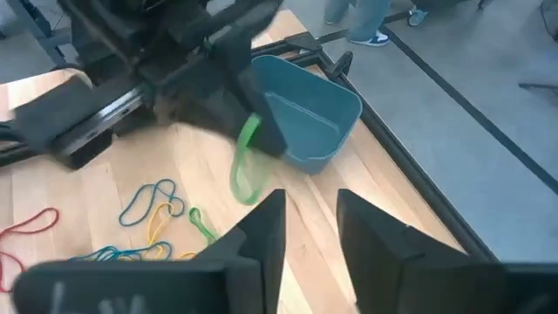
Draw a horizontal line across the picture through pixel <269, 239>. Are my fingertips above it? yes
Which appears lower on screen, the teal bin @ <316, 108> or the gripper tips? the gripper tips
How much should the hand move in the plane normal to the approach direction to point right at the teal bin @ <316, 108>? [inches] right: 2.3 in, down: 1.8 in
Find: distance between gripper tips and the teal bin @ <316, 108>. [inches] 16.7 in
